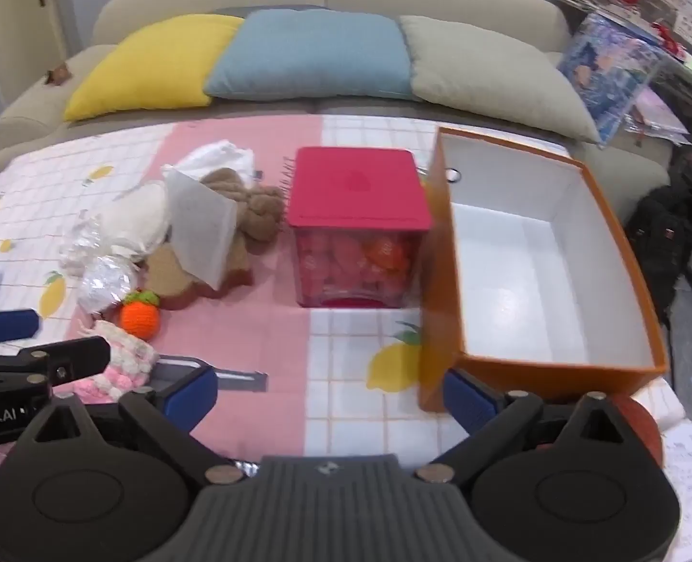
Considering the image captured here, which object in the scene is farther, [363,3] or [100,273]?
[363,3]

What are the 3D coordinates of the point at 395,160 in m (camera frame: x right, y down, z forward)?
(0.049, -0.118, 0.339)

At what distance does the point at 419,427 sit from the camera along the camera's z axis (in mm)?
301

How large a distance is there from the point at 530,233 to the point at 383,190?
0.27m

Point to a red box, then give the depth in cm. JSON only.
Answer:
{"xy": [358, 230], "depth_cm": 28.5}

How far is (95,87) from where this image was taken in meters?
0.60

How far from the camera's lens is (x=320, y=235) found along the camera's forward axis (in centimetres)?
29.7

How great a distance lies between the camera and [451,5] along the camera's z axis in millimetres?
978

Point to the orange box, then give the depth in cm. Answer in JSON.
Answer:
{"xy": [548, 269], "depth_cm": 42.0}

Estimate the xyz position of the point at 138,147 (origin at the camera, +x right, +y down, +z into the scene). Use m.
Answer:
(-0.387, -0.253, 0.563)

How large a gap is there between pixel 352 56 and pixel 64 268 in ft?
2.04

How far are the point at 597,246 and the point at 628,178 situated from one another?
2.041 ft

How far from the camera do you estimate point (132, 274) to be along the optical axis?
0.36 meters

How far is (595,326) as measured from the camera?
1.119ft

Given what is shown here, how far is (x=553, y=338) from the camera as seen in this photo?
0.36 meters

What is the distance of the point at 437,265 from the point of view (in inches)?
12.56

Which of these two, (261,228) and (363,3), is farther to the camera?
(363,3)

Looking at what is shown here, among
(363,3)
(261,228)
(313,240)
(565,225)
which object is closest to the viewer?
(313,240)

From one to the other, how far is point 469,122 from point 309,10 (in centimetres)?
50.1
